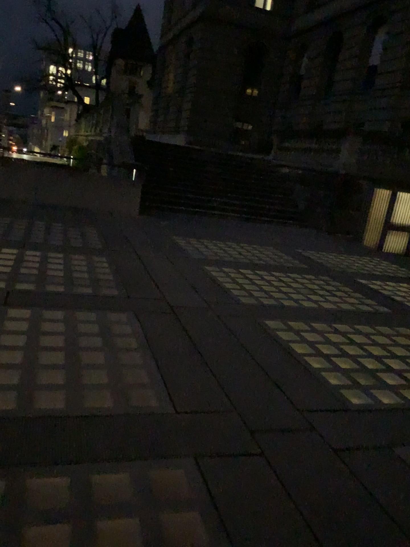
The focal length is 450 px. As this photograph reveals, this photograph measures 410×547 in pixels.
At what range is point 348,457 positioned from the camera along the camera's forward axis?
2.51 meters

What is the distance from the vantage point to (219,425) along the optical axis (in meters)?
2.60

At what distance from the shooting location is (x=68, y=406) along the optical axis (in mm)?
2570

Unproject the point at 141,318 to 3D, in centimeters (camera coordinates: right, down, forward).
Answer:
(-56, 45, 398)

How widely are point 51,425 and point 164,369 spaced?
3.16 ft

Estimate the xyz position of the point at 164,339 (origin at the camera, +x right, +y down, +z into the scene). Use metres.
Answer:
(-0.32, 0.58, 3.64)

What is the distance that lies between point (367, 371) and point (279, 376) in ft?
2.77

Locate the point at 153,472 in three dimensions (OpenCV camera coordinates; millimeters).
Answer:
(-237, 961, 2123)

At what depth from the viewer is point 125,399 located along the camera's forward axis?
2707mm

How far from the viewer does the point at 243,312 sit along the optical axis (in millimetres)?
4594

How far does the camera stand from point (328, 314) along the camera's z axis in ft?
16.3

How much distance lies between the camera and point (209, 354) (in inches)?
138

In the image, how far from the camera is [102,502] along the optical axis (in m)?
1.90

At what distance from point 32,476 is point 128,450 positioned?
46cm

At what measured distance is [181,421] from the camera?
2.58m

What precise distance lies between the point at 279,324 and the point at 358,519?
2411mm

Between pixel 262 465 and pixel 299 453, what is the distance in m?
0.27
